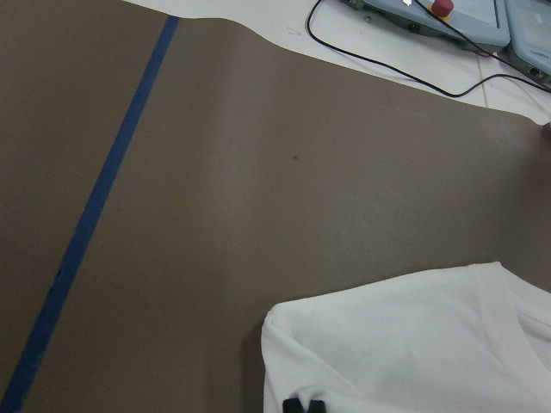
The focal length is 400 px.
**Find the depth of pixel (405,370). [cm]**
24.4 cm or so.

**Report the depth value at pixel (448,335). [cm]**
Somewhere near 26.2 cm.

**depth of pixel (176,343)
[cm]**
The camera is 21.9 cm from pixel (176,343).

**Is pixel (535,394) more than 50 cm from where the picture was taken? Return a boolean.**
false

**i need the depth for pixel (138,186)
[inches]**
I'd estimate 10.2 in.

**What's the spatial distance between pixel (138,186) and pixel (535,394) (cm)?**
The distance is about 28.9 cm.

